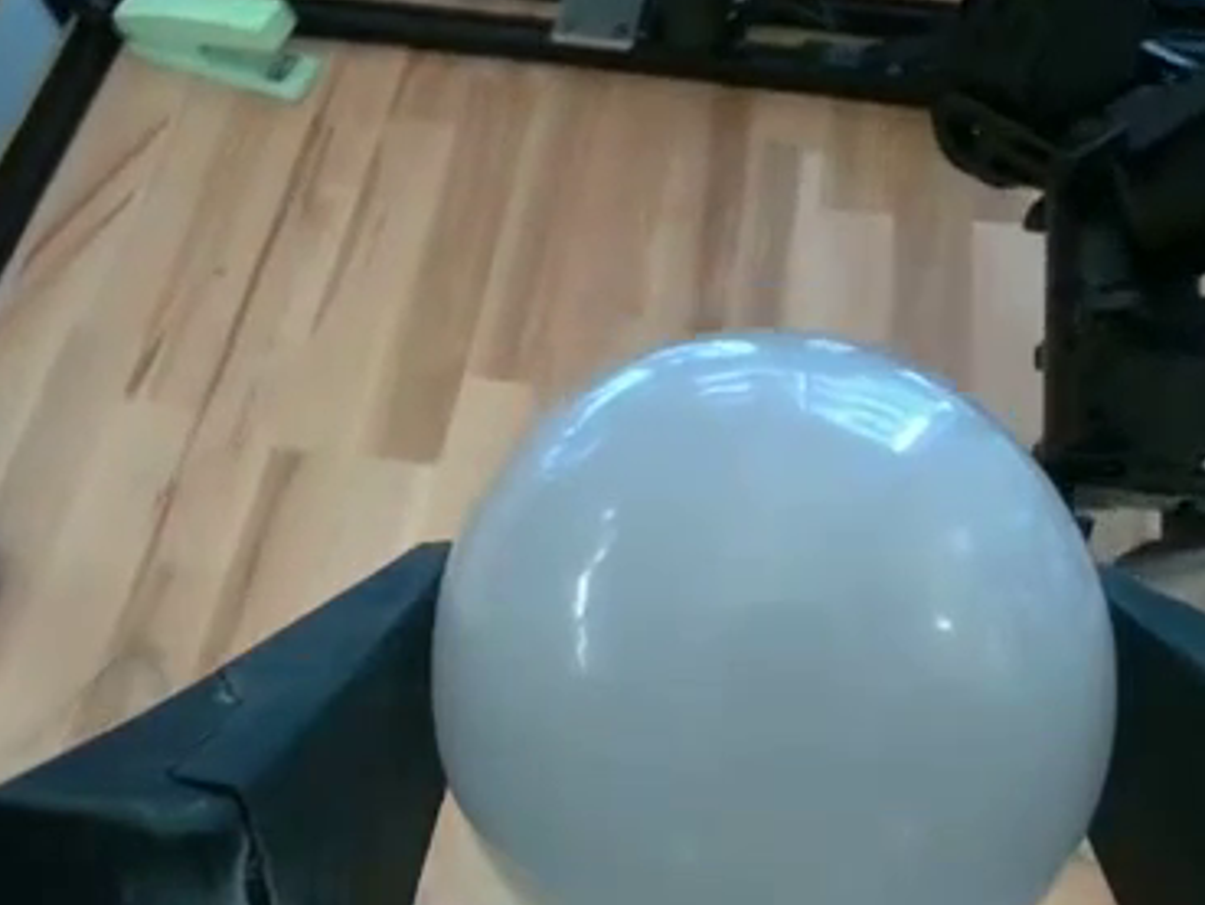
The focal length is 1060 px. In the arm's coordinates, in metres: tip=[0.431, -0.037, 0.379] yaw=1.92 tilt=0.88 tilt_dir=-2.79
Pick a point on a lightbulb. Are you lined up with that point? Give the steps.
Lightbulb: at (772, 622)
Where the gripper would land if lowered straight down: (723, 598)
Error right in the image ≈ 0.001 m
Error up in the image ≈ -0.012 m
Image right, in the arm's axes = (cos(yaw), sin(yaw)) = (cos(1.92), sin(1.92)) = (-0.342, 0.940)
Image up, in the arm's axes = (-sin(yaw), cos(yaw)) = (-0.940, -0.342)
Move = error right × image right + error up × image up = 0.001 × (-0.342, 0.940) + (-0.012) × (-0.940, -0.342) = (0.011, 0.005) m
Goal = tip + move = (0.431, -0.037) + (0.011, 0.005) = (0.442, -0.032) m
Distance to move = √(0.011² + 0.005²) = 0.012 m
Lined up (within 0.02 m)? 0.012 < 0.02, so yes
